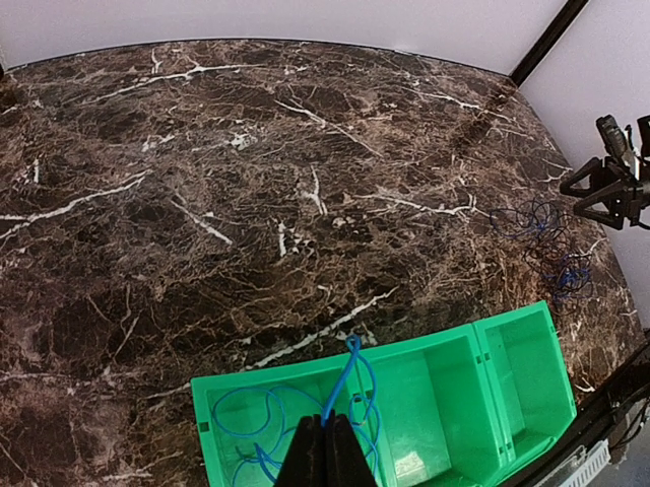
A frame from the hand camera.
extra depth of pixel <513, 411> over pixel <566, 399> (mm): 57
pixel <573, 315> depth from viewpoint (mm): 435
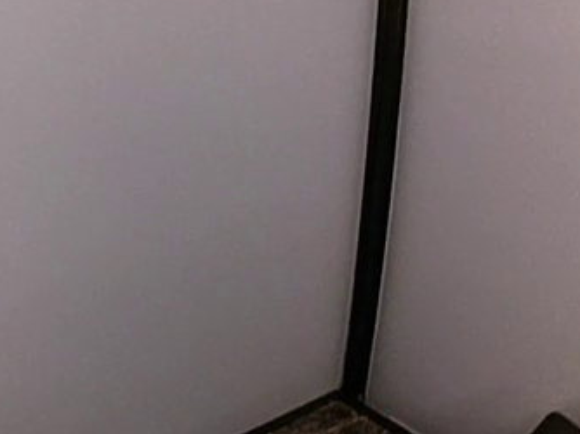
extra depth of pixel <381, 96> over pixel <148, 160> (mm): 194
pixel <2, 431> depth from viewpoint (mm): 562
